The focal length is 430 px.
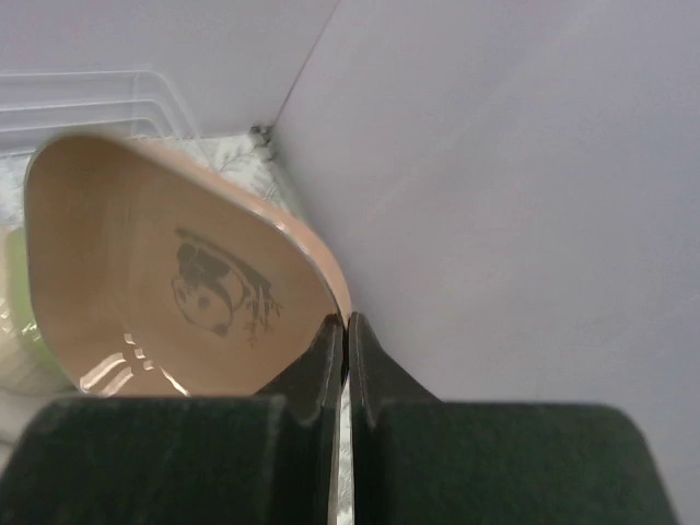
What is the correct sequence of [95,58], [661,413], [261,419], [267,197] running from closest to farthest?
[261,419]
[661,413]
[95,58]
[267,197]

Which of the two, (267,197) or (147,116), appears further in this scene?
(267,197)

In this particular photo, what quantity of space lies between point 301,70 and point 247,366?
555 mm

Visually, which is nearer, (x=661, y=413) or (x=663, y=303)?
(x=663, y=303)

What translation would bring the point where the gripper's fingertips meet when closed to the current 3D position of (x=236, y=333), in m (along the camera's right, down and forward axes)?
(-0.052, 0.012, 0.052)

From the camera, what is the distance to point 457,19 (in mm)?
442

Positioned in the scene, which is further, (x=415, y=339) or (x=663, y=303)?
(x=415, y=339)

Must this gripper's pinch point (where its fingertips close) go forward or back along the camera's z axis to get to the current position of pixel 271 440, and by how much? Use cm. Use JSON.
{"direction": "back", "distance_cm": 11.5}

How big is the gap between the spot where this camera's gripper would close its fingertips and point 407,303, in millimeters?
455

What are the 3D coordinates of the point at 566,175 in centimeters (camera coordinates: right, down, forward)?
(20.2, -8.6, 40.0)

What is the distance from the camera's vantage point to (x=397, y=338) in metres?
0.63

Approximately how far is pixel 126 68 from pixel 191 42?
0.08 meters

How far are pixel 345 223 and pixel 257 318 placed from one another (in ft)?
1.54

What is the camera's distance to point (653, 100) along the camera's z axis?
336 millimetres

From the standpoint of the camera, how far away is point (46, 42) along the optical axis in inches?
16.47

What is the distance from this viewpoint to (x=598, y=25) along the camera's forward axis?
35.3 cm

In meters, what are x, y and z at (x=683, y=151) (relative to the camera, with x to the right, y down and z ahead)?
(0.257, -0.090, 0.328)

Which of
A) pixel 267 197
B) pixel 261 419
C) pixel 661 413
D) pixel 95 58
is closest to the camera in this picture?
pixel 261 419

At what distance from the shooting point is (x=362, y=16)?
53.2cm

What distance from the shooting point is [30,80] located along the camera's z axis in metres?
0.45

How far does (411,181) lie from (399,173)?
2.2 centimetres

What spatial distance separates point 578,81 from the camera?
374mm

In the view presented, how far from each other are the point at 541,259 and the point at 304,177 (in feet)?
1.32

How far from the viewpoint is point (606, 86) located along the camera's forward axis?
359 mm

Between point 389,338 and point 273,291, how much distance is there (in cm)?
47.5

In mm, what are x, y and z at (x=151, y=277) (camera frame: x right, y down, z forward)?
(-96, 5, 206)

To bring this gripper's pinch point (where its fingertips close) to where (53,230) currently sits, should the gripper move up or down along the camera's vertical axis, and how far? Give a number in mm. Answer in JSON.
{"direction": "up", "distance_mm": 35}
